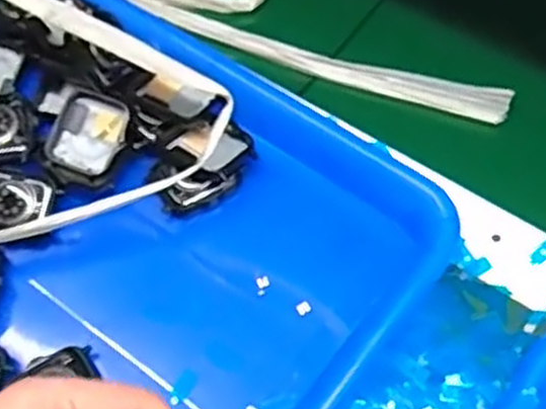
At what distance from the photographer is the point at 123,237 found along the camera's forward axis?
1.413 feet

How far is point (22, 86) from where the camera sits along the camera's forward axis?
1.544 ft

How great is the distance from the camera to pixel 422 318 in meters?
0.391

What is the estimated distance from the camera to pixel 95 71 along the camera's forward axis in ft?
1.491

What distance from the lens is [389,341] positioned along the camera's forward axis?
1.259 feet

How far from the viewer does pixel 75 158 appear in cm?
43.7

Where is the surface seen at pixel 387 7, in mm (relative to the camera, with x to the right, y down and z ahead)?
(71, -121, 497)

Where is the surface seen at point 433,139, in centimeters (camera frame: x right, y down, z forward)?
(9.4, -3.8, 46.4)

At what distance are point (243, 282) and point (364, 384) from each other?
81 millimetres

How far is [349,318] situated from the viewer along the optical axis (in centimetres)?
38.7

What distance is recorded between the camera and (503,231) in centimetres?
41.2

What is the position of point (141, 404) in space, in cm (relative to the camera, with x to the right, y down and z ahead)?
(-4.6, 7.1, 28.7)

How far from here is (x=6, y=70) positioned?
476 mm

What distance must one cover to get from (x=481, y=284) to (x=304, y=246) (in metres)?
0.091
